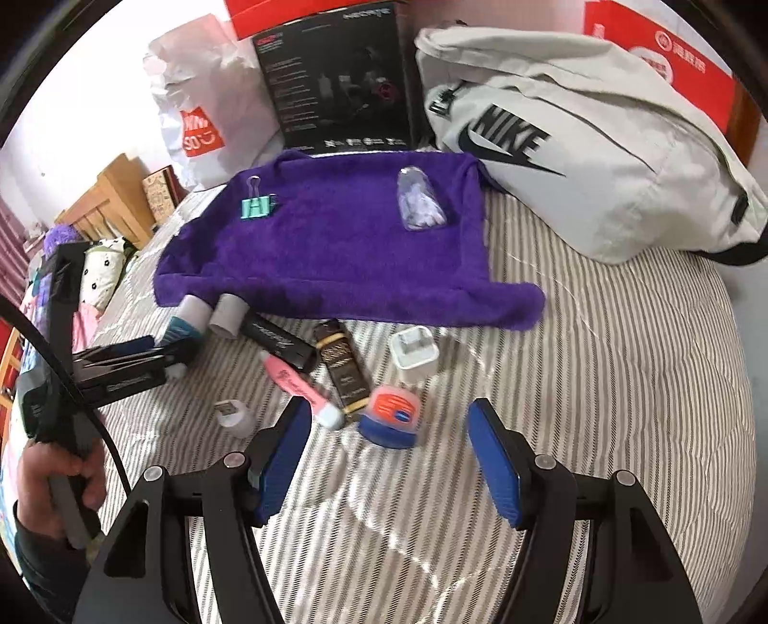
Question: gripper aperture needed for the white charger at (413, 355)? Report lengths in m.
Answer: 0.030 metres

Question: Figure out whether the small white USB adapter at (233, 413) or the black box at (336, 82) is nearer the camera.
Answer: The small white USB adapter

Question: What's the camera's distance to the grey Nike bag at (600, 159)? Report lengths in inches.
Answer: 6.3 inches

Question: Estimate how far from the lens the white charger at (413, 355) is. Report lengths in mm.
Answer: 181 millimetres

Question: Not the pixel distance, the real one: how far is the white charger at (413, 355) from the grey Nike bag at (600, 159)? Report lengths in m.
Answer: 0.214 metres

